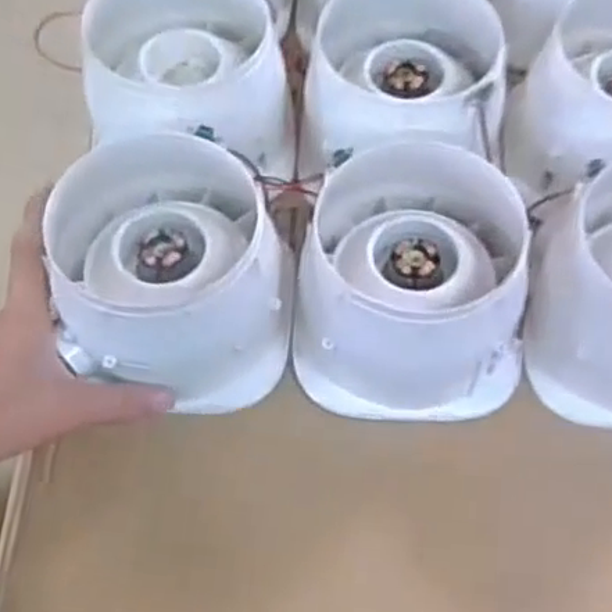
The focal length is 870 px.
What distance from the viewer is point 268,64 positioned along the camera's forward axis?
1.777 ft

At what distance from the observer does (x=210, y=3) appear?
58.4cm

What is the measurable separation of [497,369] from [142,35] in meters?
0.307

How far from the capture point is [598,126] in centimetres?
51.6

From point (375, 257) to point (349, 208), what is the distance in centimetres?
6.4

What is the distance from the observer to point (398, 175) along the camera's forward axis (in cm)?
52.8

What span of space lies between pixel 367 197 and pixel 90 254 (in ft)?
0.551

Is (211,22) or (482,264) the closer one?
(482,264)

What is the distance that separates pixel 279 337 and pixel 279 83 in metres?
0.170

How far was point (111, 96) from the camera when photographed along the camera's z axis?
21.12 inches

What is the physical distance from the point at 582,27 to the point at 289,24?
8.38 inches

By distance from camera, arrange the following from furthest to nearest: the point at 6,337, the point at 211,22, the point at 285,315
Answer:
1. the point at 211,22
2. the point at 285,315
3. the point at 6,337

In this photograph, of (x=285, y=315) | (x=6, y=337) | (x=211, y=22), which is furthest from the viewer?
(x=211, y=22)

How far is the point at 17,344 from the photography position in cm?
47.7

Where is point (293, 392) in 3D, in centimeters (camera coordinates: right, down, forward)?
(-0.7, 5.1, 51.1)

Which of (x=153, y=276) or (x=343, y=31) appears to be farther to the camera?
(x=343, y=31)

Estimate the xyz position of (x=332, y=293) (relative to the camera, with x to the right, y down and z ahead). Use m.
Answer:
(0.014, -0.006, 0.445)

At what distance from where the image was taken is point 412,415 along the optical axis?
50.1 cm

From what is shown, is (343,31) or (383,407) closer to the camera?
(383,407)

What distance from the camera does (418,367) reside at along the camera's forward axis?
0.482 meters

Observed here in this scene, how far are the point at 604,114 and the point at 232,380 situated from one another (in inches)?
10.62

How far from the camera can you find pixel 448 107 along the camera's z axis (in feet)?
1.675

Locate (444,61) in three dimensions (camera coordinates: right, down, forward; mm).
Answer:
(88, -154, 551)
